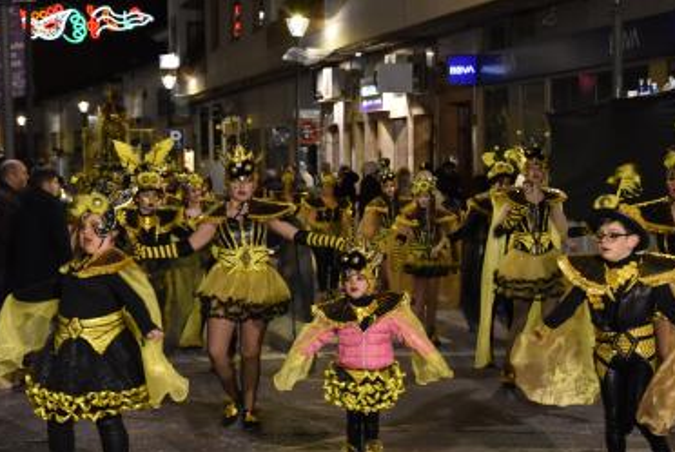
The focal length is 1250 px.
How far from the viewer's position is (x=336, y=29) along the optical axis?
30764 mm

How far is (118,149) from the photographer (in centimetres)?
1106

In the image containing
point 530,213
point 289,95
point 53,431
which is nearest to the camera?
point 53,431

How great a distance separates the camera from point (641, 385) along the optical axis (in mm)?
7590

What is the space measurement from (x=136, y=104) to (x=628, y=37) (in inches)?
1875

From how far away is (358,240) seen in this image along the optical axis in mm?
8546

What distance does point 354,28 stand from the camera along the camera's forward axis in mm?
29366

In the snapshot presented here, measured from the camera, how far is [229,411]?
9.86 m

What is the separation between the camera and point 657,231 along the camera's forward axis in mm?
9517

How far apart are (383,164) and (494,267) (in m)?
5.19

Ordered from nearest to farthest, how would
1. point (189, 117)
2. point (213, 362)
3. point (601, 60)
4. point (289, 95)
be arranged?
point (213, 362) < point (601, 60) < point (289, 95) < point (189, 117)

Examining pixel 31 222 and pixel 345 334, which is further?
pixel 31 222

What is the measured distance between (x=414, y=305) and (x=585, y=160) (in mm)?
2566

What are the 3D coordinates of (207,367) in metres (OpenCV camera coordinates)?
(-1.34, 1.46, 12.79)

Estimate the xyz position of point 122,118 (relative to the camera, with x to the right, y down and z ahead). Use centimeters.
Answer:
(-513, -255, 2966)

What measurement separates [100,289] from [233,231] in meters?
2.28

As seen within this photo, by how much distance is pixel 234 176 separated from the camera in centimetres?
975

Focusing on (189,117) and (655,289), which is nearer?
(655,289)

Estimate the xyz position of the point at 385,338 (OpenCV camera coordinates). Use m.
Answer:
(0.32, 0.75, 8.29)

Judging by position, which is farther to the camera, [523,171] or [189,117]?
[189,117]

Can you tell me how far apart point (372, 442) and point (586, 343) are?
1.80 m

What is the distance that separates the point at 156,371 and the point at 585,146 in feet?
25.2

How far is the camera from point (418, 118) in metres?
28.2
